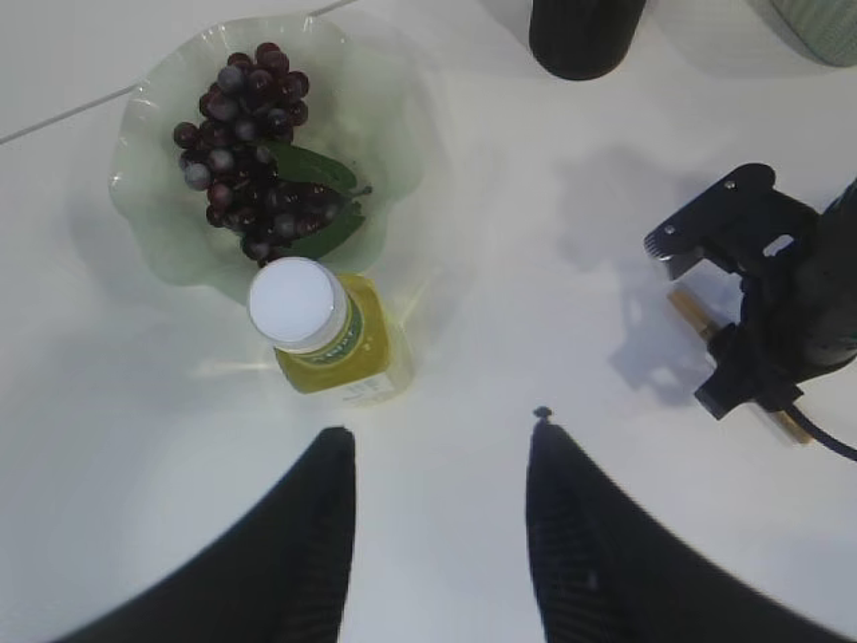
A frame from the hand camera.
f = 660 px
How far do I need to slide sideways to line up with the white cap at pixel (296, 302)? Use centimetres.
left: 6.0 cm
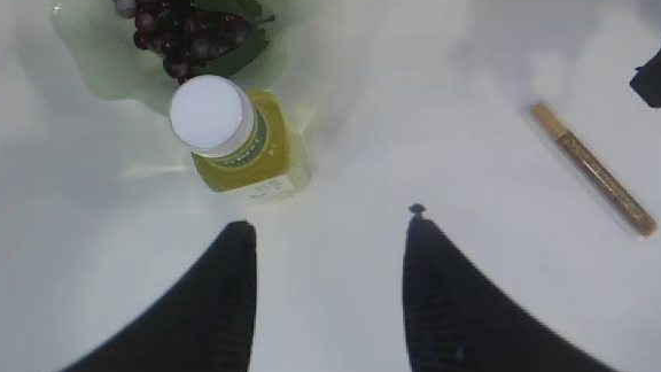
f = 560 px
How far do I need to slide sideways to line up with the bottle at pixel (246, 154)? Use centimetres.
left: 4.4 cm
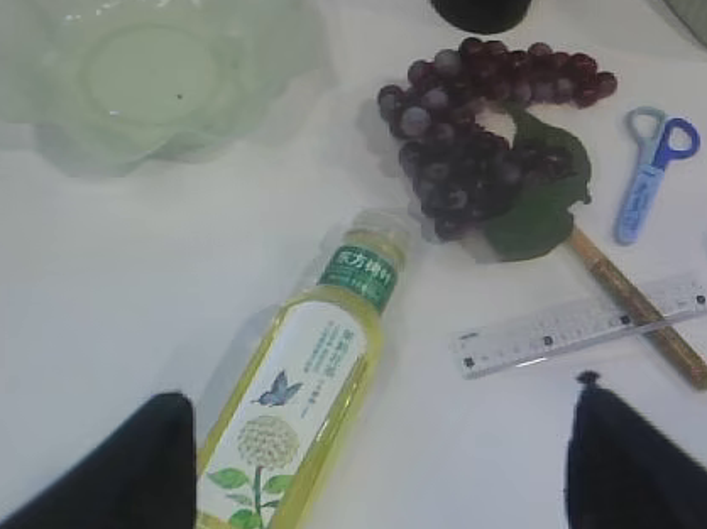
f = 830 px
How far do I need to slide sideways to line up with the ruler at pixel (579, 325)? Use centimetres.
right: 12.4 cm
